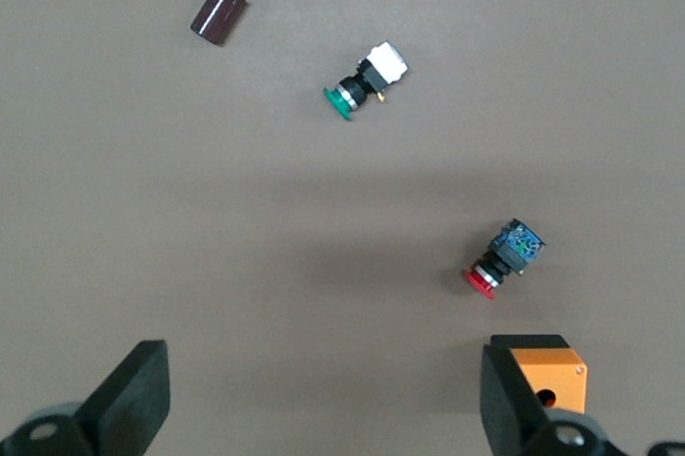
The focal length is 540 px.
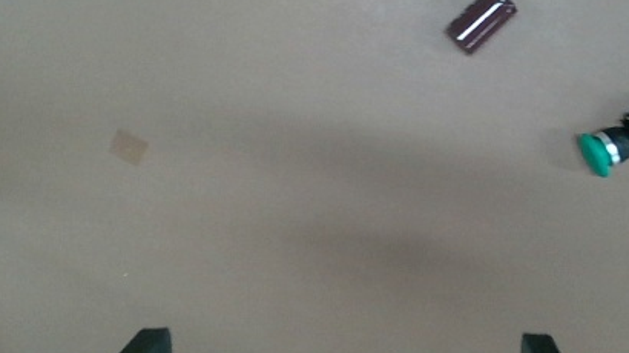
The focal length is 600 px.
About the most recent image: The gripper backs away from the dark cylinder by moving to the left.
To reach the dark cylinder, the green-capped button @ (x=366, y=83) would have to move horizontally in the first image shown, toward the left.
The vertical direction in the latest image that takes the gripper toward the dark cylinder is up.
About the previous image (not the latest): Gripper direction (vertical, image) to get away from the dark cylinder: down.
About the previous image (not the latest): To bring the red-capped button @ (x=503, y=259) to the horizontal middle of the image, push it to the left.
